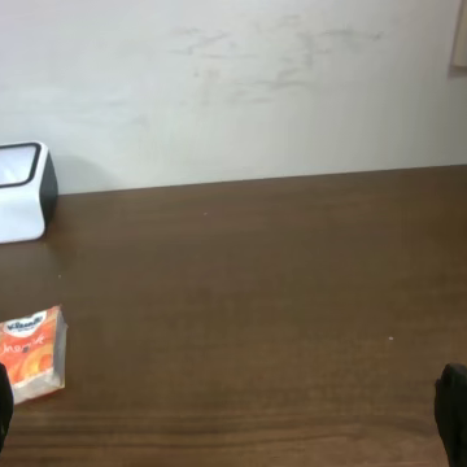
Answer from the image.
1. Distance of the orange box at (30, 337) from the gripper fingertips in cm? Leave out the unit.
27.7
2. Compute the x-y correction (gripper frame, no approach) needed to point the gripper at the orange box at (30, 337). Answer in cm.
left: 14.7; down: 13.9
